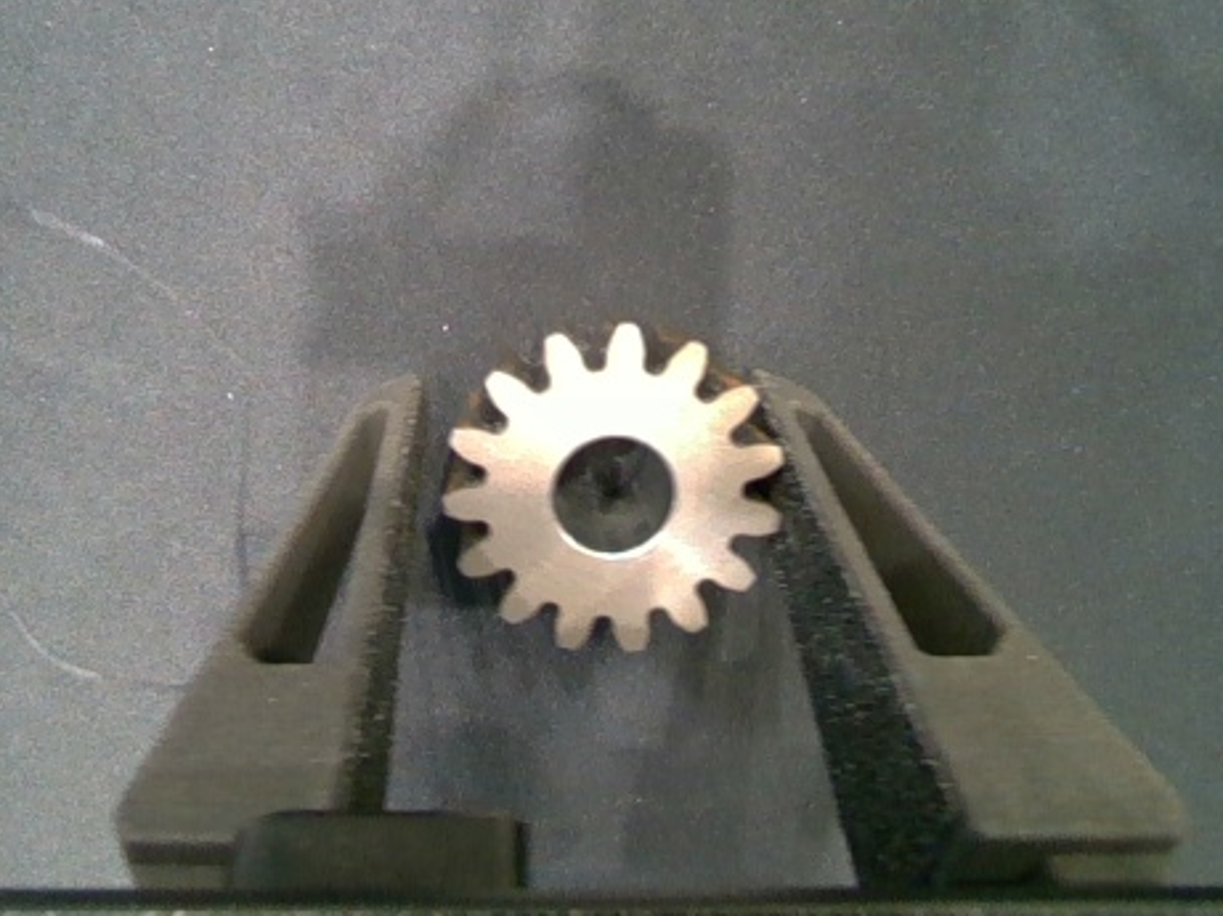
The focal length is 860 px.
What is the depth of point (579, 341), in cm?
12.8
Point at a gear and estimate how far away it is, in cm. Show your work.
Location: (606, 412)
Endpoints: (602, 617), (626, 324)
Span in the image = √((626 − 602)² + (617 − 324)²) = 294 px
Actual span ≈ 3.5 cm
Distance from the camera = focal length × actual span / span in the image = 860 × 3.5 / 294 = 10.2 cm
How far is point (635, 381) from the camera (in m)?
0.10
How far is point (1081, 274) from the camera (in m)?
0.13
